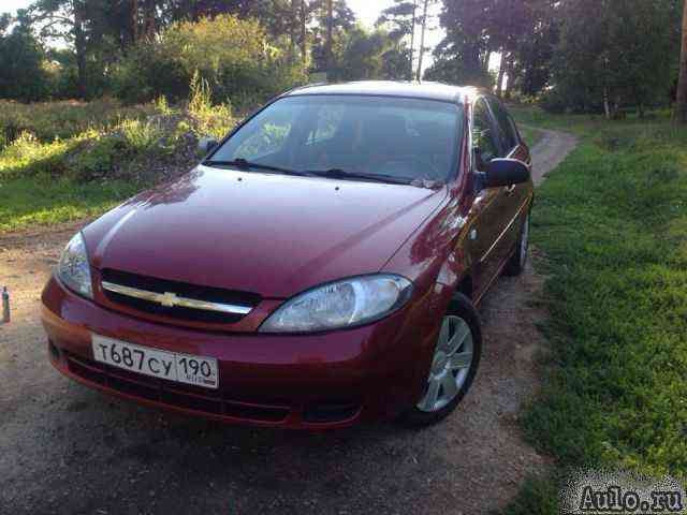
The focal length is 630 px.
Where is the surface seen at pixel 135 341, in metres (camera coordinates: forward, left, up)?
(2.46, 0.82, -0.33)

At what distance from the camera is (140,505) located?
244 cm

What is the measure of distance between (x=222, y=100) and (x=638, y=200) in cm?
1035

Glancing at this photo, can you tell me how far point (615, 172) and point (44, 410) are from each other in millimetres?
10498

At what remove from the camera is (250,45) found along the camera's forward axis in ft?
54.7

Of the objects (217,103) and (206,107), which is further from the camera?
(217,103)

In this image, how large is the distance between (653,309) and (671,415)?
1.62m

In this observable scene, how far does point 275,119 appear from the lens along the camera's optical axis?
4.24 metres

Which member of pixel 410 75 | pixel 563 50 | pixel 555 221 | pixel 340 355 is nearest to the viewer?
pixel 340 355

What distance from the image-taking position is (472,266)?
10.8 ft

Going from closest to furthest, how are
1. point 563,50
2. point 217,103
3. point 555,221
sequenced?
point 555,221 < point 217,103 < point 563,50

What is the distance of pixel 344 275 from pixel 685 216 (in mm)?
6374

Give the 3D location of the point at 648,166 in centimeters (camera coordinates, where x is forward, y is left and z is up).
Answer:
(1120, -547, 162)

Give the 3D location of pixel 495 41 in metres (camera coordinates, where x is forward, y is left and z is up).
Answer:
(41.09, -9.98, 14.22)

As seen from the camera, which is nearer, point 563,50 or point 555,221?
point 555,221

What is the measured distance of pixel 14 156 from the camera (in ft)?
33.4

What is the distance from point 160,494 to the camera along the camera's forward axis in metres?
2.51

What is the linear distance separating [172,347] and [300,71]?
55.1 ft

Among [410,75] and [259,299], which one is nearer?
[259,299]

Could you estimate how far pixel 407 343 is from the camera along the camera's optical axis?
8.28 feet

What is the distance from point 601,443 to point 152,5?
41678mm

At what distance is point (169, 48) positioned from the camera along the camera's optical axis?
15.5m

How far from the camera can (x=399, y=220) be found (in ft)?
9.48
